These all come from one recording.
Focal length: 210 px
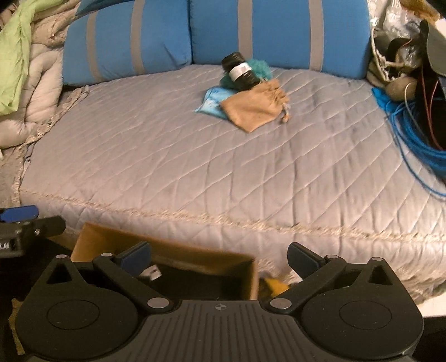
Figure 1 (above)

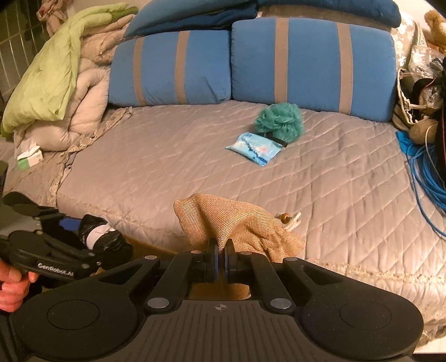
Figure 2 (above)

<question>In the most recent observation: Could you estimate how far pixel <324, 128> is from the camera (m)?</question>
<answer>0.493</answer>
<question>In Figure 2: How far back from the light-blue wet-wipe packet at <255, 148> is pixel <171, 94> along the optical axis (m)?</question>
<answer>0.289</answer>
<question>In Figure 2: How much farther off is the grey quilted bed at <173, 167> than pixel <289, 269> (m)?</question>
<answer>0.381</answer>
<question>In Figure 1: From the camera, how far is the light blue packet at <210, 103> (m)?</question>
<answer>0.412</answer>
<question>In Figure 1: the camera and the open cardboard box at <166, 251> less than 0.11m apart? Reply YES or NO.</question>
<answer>NO</answer>
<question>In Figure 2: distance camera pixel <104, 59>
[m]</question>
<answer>0.715</answer>
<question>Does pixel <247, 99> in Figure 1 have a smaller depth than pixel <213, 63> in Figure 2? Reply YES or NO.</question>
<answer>YES</answer>
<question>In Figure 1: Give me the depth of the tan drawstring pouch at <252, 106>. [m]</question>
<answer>0.367</answer>
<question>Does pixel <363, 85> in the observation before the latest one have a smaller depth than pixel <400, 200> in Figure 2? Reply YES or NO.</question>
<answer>NO</answer>
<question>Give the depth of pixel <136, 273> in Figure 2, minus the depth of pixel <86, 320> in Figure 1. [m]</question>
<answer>0.034</answer>
